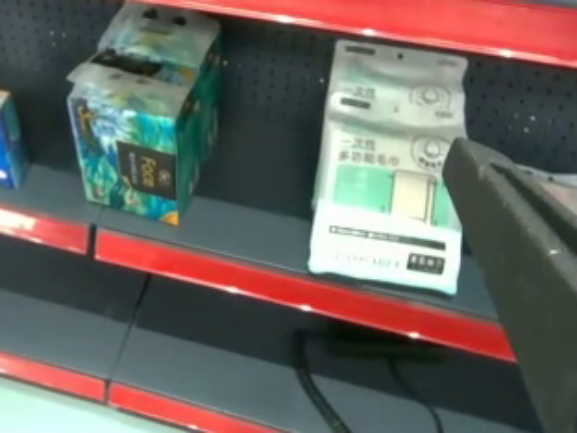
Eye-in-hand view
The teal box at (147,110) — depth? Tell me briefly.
The teal box at (147,110) is at a depth of 632 mm.
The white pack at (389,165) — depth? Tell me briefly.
The white pack at (389,165) is at a depth of 766 mm.
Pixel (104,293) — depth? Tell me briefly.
Pixel (104,293) is at a depth of 1070 mm.
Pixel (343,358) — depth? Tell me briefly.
Pixel (343,358) is at a depth of 1098 mm.
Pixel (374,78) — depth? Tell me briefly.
Pixel (374,78) is at a depth of 818 mm.
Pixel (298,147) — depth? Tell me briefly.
Pixel (298,147) is at a depth of 894 mm.
